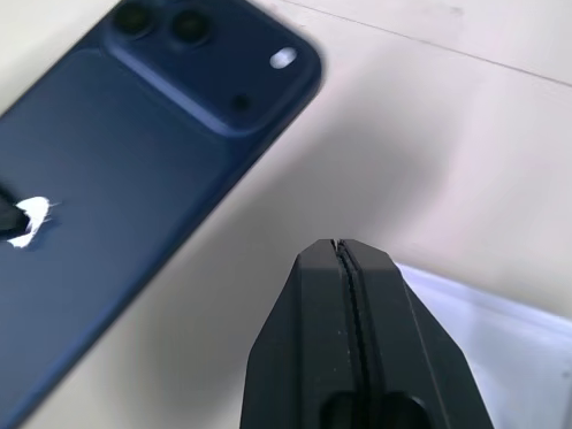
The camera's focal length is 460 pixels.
does pixel (x=86, y=313) sit closer to the lens than pixel (x=381, y=192) does
Return a boolean.

True

How much distance lies between pixel (x=366, y=313) and pixel (x=366, y=259), point to point?

~15mm

Does the camera see pixel (x=366, y=313) from a shorter distance than pixel (x=456, y=115)? Return a boolean.

True

Tell me the distance from the viewpoint to pixel (x=371, y=179).

~210mm

the depth at pixel (x=196, y=37)?

~152mm

Determine whether pixel (x=366, y=259) is located at a distance greater than 50mm from the camera. Return a boolean.

True

